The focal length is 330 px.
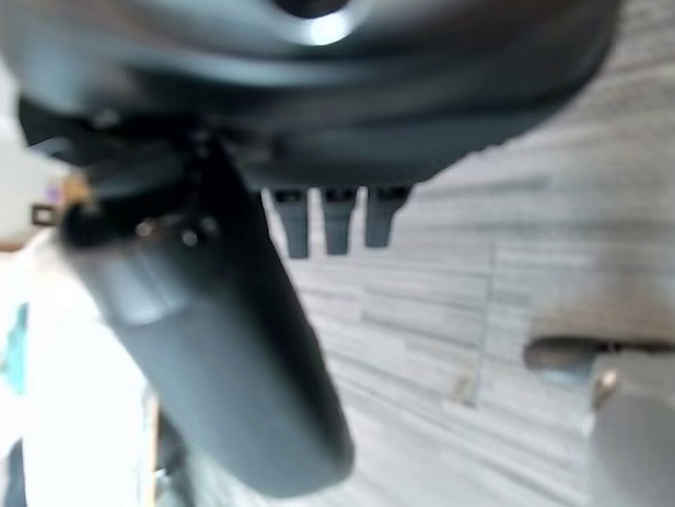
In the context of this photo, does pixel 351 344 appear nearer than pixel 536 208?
No

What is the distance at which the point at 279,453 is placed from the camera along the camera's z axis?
6.8 cm

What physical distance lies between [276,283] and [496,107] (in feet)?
0.161

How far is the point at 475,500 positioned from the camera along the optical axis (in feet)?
1.986

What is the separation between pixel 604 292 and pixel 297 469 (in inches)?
22.81

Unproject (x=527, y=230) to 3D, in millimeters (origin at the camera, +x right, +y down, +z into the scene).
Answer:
(320, -38, 560)

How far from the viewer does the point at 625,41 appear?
48.4cm

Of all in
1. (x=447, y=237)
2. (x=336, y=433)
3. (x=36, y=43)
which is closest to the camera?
(x=36, y=43)

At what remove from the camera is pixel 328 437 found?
0.232ft

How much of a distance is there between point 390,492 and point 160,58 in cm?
92.2

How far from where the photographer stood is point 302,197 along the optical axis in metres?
0.132

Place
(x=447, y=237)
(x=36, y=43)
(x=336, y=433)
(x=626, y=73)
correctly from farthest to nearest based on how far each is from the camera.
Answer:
(x=447, y=237) > (x=626, y=73) > (x=336, y=433) > (x=36, y=43)

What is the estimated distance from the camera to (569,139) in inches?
20.73

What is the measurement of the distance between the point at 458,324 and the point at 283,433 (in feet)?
2.075

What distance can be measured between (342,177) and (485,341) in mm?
617

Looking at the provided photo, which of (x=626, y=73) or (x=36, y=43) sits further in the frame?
(x=626, y=73)

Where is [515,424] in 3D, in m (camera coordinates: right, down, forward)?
(0.308, 0.295, 0.562)

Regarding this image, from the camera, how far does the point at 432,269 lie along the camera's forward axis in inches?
27.00

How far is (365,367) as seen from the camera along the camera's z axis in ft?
2.687

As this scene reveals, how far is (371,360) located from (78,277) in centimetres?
80.6

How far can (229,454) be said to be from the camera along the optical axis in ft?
0.225

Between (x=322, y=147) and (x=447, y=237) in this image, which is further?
(x=447, y=237)

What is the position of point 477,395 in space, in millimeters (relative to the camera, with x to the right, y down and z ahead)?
(262, 266, 610)
